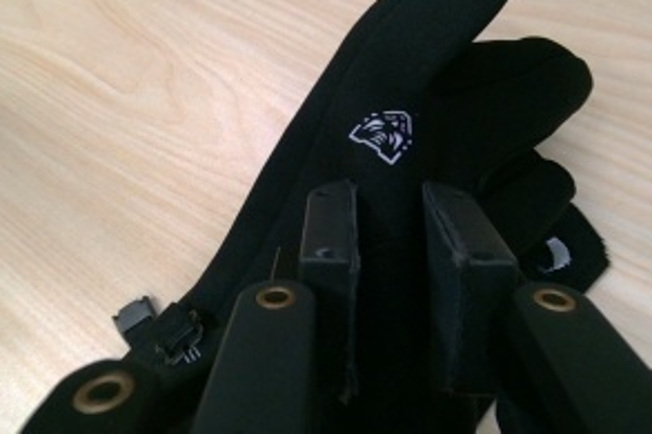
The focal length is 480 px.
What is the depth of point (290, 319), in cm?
6.5
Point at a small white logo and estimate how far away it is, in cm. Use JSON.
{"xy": [381, 132], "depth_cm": 9.5}
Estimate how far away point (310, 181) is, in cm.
10.6
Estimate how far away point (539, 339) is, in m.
0.061
